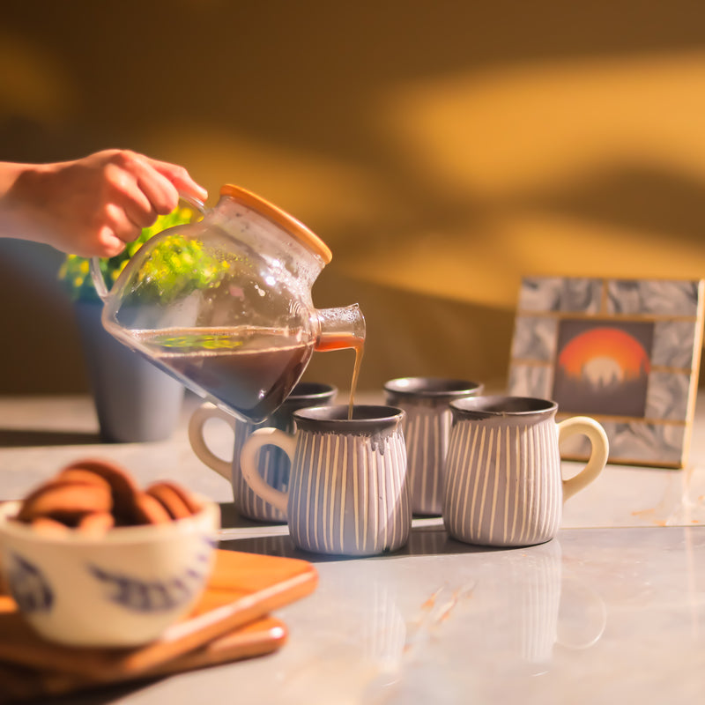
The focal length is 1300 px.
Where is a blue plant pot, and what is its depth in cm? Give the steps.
Location: (125, 386)
Edge pixels: (76, 303), (160, 439)
Size in the image = sqrt((160 - 76)^2 + (439 - 303)^2) = 160 px
True size: about 16.8 cm
Distance = focal length * true size / size in the image = 1300 * 16.8 / 160 = 136.5 cm
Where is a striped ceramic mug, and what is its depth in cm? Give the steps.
Location: (340, 479)
Edge pixels: (259, 428), (407, 532)
Size in the image = sqrt((407 - 259)^2 + (532 - 428)^2) = 181 px
True size: about 12.8 cm
Distance = focal length * true size / size in the image = 1300 * 12.8 / 181 = 91.9 cm
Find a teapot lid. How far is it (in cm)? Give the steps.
Location: (279, 219)
Edge pixels: (226, 183), (332, 255)
Size in the image = sqrt((332 - 226)^2 + (255 - 183)^2) = 128 px
True size: about 8.8 cm
Distance = focal length * true size / size in the image = 1300 * 8.8 / 128 = 89.4 cm
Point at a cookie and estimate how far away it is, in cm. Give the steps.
Location: (65, 501)
Edge pixels: (20, 508), (111, 495)
Size in the image = sqrt((111 - 20)^2 + (508 - 495)^2) = 92 px
True size: about 4.9 cm
Distance = focal length * true size / size in the image = 1300 * 4.9 / 92 = 69.2 cm
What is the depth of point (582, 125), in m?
1.88
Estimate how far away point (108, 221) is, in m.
0.96
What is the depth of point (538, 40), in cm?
186.1
